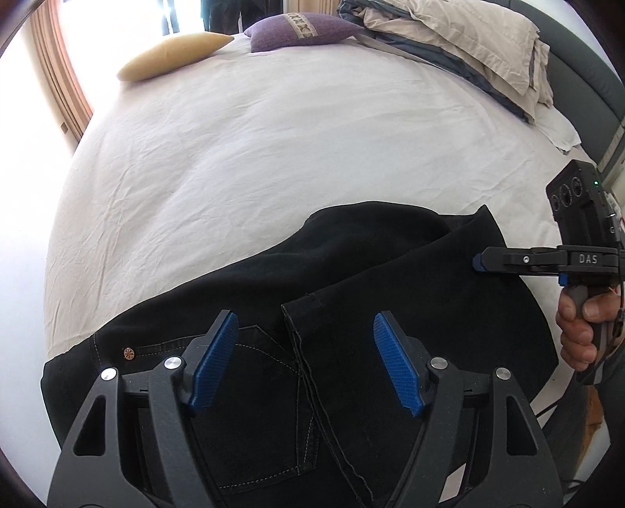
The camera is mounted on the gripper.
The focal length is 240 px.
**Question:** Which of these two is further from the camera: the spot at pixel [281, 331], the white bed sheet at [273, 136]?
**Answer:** Looks like the white bed sheet at [273, 136].

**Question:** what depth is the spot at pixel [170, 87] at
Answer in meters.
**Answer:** Roughly 0.501m.

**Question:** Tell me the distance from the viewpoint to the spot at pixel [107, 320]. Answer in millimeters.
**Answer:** It's 196mm away.

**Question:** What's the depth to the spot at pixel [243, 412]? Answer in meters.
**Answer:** About 0.155m from the camera.

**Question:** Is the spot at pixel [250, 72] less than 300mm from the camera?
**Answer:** No.

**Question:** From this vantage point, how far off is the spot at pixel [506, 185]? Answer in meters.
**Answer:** Somewhere near 0.322m.

